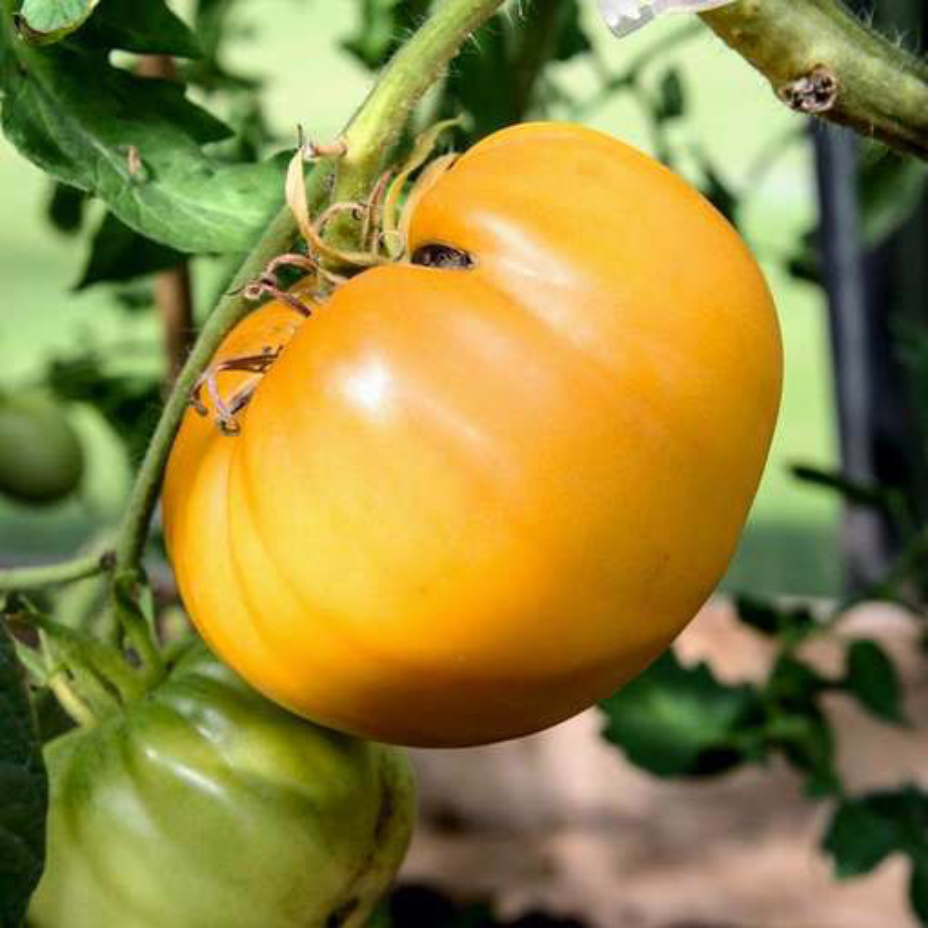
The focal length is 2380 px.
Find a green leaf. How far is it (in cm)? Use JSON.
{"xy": [681, 721], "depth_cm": 75.7}
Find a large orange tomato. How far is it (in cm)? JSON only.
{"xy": [486, 452], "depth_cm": 34.2}
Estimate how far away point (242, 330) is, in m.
0.384
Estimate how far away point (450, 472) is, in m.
0.342
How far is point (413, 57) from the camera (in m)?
0.371
